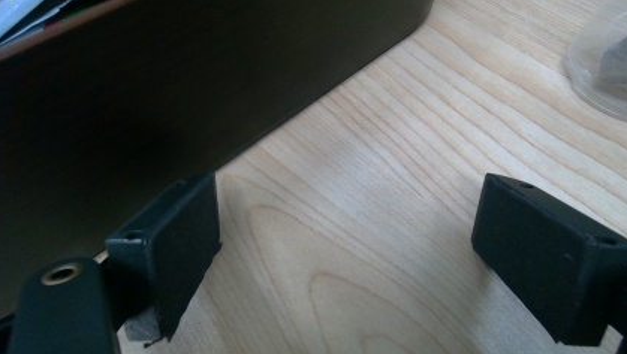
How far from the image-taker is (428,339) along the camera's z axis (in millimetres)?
88

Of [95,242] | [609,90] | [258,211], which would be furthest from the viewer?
[609,90]

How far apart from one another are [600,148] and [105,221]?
0.166 meters

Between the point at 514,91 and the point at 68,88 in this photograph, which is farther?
the point at 514,91

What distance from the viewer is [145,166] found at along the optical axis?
0.289 ft

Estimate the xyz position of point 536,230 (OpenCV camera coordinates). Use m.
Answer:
(0.047, 0.011, 0.068)

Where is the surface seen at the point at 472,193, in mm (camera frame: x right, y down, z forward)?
(53, 6, 109)

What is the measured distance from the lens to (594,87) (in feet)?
0.427

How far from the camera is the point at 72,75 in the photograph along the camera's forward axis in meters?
0.061

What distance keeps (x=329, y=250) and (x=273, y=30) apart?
0.065 m

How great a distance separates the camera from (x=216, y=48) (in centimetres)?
7.9

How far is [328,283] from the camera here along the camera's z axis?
0.314ft

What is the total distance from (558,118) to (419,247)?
7.9 centimetres

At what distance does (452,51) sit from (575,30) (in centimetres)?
6.0

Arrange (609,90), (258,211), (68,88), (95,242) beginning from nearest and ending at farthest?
(68,88), (95,242), (258,211), (609,90)

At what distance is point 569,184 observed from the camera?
0.110 metres

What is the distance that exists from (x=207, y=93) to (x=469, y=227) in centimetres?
8.8

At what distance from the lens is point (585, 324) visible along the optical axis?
60mm

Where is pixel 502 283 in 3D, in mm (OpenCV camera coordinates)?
(56, 31, 95)

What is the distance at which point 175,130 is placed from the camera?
8.7 centimetres

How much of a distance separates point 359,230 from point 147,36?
0.250 feet

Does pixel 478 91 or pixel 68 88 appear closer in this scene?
pixel 68 88

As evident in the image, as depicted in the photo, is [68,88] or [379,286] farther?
[379,286]
